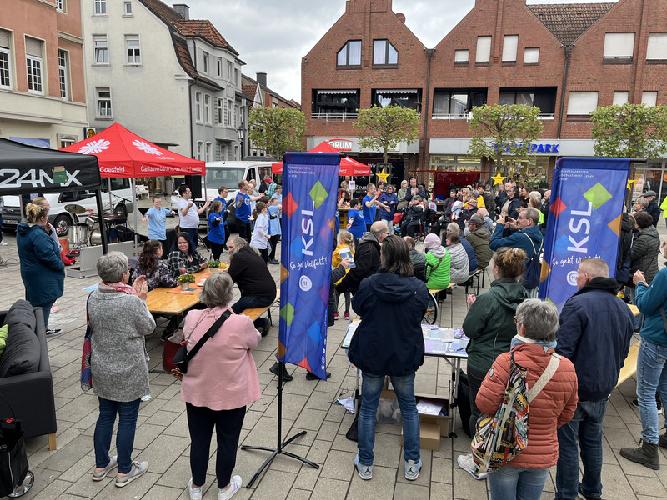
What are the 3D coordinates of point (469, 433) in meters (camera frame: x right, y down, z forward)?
(1.26, 1.70, 4.44)

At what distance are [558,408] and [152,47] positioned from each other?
104ft

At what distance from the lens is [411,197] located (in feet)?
53.1

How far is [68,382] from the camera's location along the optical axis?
5.48m

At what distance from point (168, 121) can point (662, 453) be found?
3027 centimetres

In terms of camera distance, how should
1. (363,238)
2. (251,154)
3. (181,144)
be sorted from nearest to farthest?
(363,238) < (181,144) < (251,154)

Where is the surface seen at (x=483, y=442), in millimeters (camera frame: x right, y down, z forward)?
(864, 1110, 2766)

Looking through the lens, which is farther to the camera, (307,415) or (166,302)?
(166,302)

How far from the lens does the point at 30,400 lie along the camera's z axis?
4.07 meters

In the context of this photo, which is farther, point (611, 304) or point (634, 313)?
point (634, 313)

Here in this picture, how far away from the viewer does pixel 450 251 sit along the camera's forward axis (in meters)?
8.04

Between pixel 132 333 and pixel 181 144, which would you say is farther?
pixel 181 144

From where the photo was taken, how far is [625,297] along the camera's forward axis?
7426 mm

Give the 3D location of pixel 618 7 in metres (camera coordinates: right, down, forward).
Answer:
(16.31, -13.88, 27.44)

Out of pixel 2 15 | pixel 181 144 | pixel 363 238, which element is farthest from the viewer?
pixel 181 144

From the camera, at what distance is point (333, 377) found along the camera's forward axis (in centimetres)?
577

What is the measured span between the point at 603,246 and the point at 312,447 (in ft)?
10.8

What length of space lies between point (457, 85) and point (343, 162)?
1752 cm

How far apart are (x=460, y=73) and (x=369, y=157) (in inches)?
304

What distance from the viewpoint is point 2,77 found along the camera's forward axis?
17.3 m

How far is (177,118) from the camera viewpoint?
29.6 metres

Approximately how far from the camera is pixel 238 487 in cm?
373

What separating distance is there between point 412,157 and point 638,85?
13.3 m
